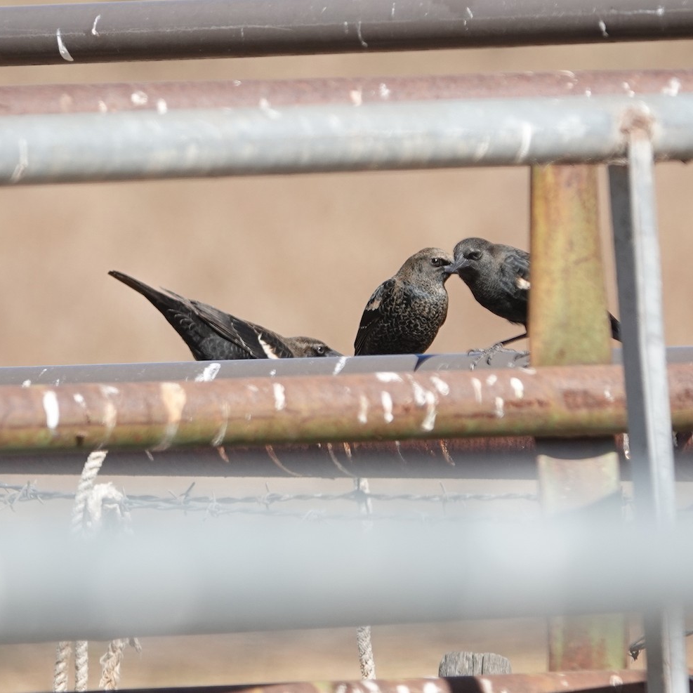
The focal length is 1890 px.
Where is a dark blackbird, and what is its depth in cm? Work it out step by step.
Position in the image: (222, 330)
Edges: (108, 272), (338, 357)
Apparent size = √((338 - 108)² + (357 - 272)²) = 245 px
Actual size ≈ 20.0 cm
Depth = focal length × actual size / apparent size = 1890 × 20.0 / 245 = 154.3 cm
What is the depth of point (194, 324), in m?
1.547
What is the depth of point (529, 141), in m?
0.575
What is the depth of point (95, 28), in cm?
80.4
